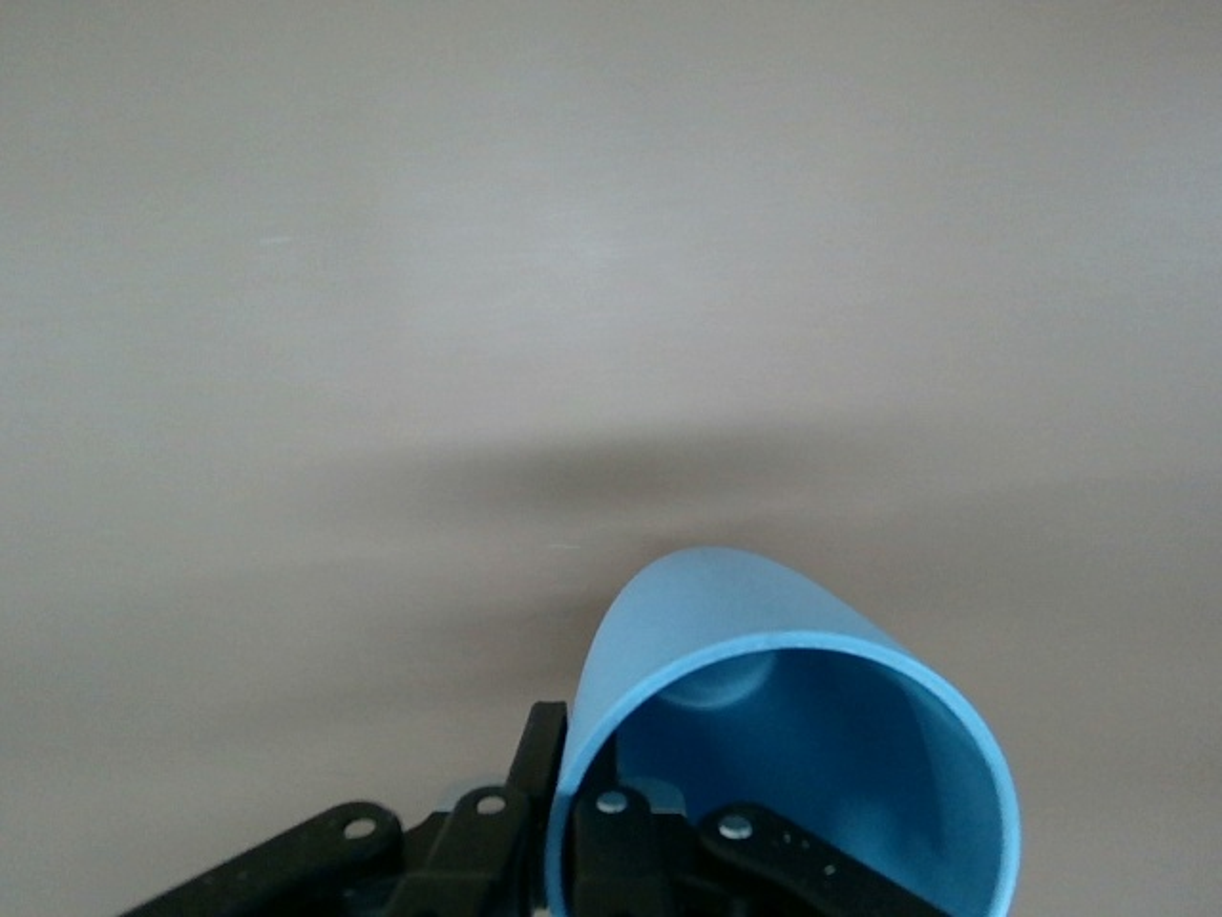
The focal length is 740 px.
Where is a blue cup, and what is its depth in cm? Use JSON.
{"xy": [739, 686], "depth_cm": 23.6}
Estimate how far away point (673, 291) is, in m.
0.31
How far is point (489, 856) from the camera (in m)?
0.10
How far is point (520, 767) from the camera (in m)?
0.13
